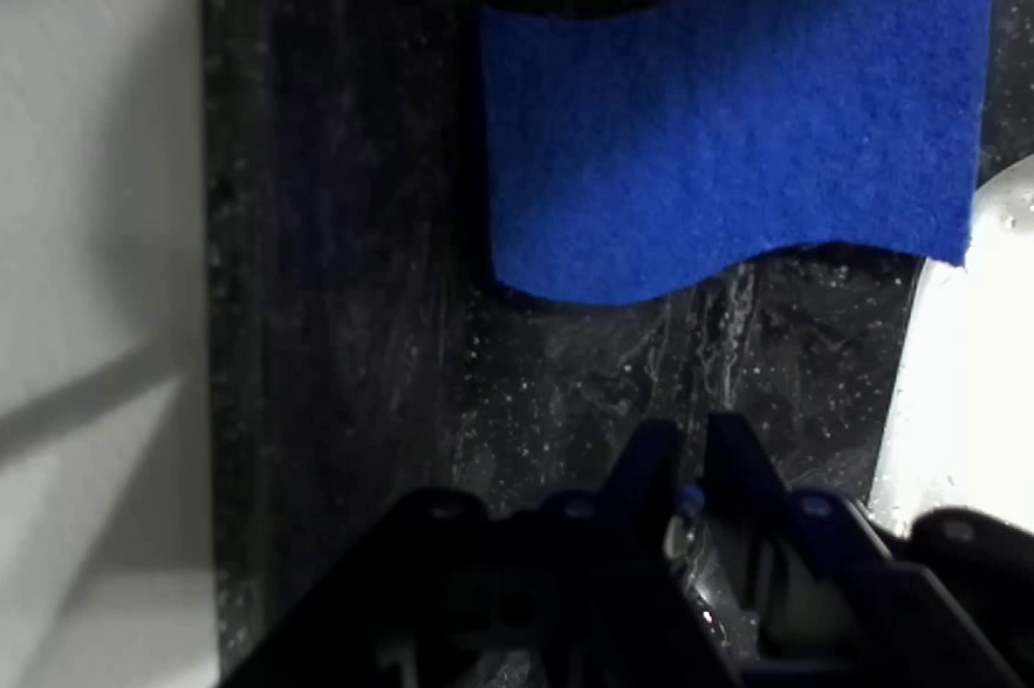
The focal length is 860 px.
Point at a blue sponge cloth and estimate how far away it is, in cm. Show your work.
Position in the image: (732, 124)
Opposite edges: (487, 152), (981, 92)
Size in pixels = sqrt((981 - 487)**2 + (152 - 92)**2) = 498 px
Physical size ~ 11.0 cm
Depth = focal length * physical size / size in pixels = 860 * 11.0 / 498 = 19.0 cm
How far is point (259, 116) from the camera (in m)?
0.14
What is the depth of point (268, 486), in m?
0.16
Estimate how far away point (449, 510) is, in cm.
12.4
